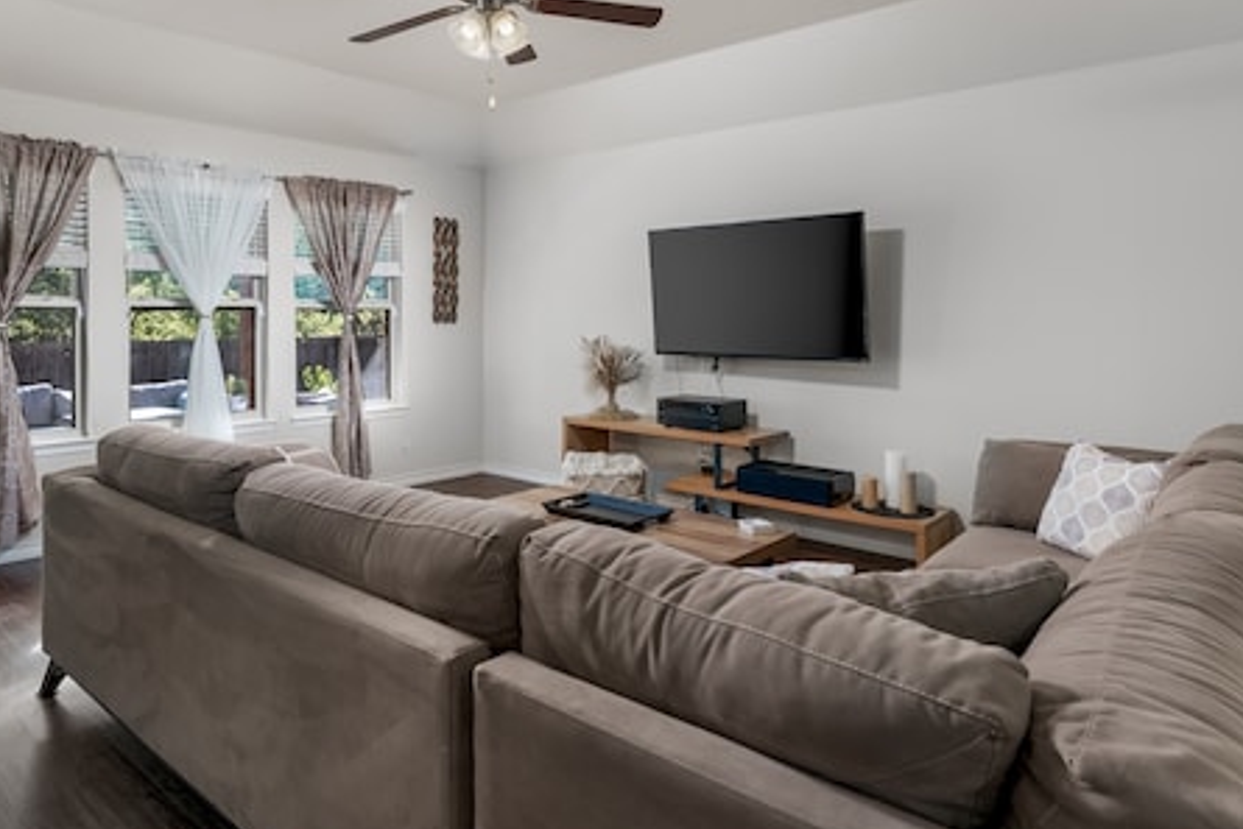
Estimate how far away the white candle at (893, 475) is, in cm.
438.3
